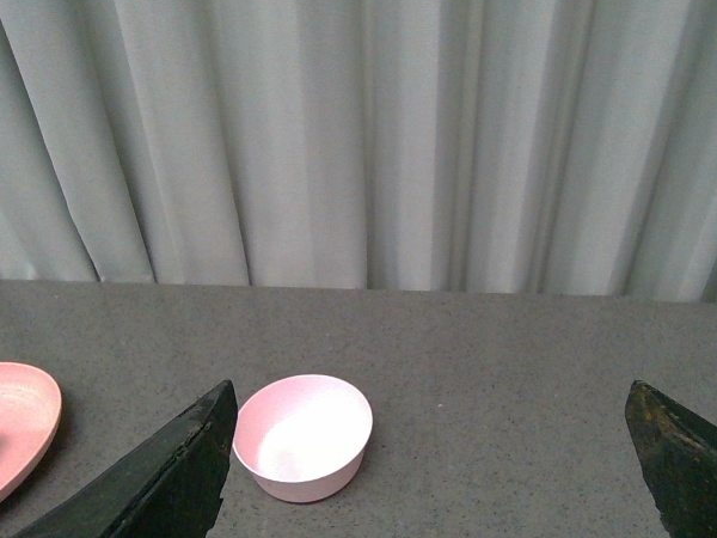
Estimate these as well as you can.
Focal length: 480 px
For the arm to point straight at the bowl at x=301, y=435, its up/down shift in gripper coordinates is 11.3 in down.
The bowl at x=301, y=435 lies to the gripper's left.
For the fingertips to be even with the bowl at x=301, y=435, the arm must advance 9.8 in.
